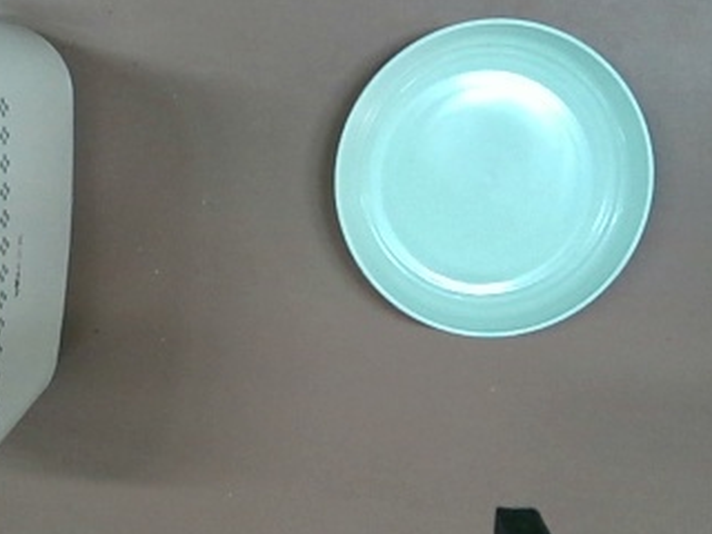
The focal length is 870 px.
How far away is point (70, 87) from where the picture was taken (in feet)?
1.653

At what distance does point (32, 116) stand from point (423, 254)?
25.6 centimetres

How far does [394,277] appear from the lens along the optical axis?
55.4 cm

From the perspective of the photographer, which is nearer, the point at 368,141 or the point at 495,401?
the point at 368,141

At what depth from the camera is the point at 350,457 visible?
0.594 metres

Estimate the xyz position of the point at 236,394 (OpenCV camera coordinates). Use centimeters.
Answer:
(-8.0, 8.5, 57.9)

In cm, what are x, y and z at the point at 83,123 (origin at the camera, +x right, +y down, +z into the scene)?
(-17.4, -9.1, 53.4)

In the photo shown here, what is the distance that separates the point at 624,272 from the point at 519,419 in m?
0.120

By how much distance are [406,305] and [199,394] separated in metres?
0.151

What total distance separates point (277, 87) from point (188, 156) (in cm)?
7.2

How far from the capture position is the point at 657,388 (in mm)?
601

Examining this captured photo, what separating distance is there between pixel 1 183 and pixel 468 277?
299 millimetres

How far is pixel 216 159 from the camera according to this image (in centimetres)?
54.6

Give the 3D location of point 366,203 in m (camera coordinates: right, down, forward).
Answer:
(0.006, -0.040, 0.544)

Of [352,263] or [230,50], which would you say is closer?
[230,50]

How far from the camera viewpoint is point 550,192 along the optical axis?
0.560 metres

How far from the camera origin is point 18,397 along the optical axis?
467 mm

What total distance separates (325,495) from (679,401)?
0.248 meters

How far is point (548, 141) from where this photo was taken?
1.815 ft

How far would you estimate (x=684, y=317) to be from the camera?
593 millimetres
